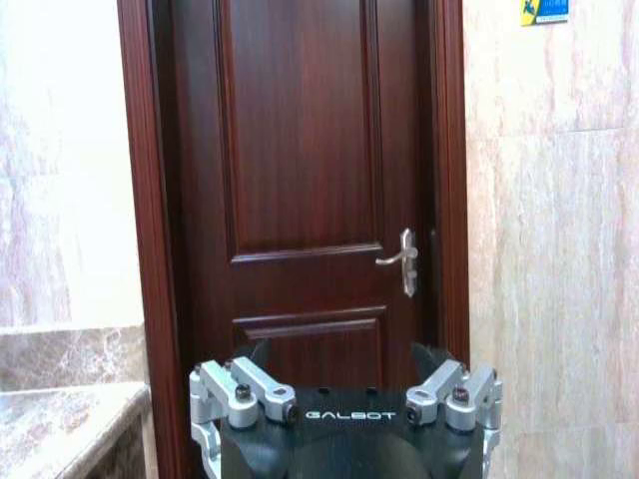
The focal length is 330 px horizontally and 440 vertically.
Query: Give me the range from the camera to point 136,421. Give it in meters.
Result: The distance between the lens and point 136,421 is 0.792 metres.
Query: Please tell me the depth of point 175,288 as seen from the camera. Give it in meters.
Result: The photo places point 175,288 at a depth of 0.826 metres.
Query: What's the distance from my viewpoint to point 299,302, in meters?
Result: The z-distance from the camera to point 299,302 is 0.922 metres.
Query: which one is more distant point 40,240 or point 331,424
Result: Between point 40,240 and point 331,424, the object deeper in the scene is point 40,240.
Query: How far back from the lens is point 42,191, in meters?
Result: Measured from the camera, point 42,191 is 0.806 metres away.
